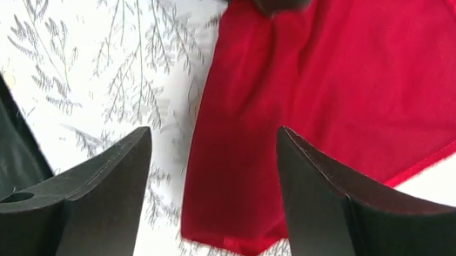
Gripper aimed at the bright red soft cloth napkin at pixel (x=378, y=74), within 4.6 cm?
no
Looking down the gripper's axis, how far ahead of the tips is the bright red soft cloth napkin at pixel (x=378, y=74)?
about 5.9 cm
